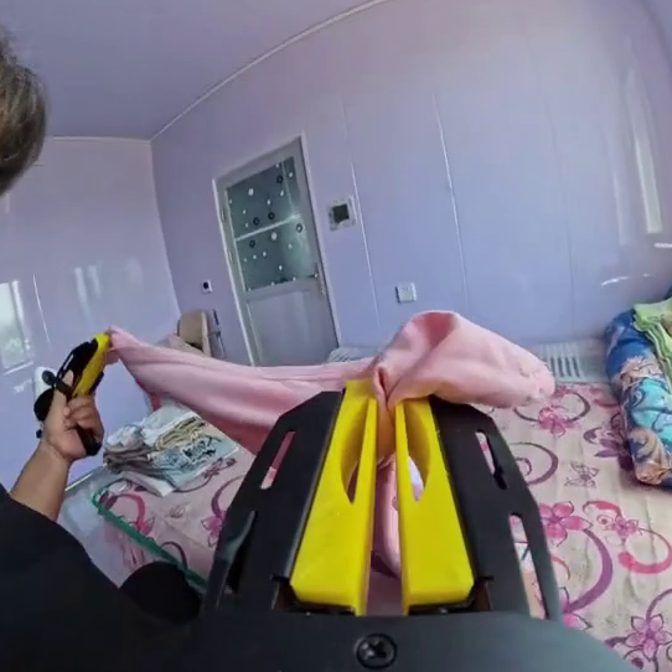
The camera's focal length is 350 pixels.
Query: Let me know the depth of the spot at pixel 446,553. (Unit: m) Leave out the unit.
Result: 0.06
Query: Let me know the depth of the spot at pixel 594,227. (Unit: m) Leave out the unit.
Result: 1.47
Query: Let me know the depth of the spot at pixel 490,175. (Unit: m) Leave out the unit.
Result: 1.71
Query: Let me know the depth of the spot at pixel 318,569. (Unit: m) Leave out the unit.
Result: 0.06
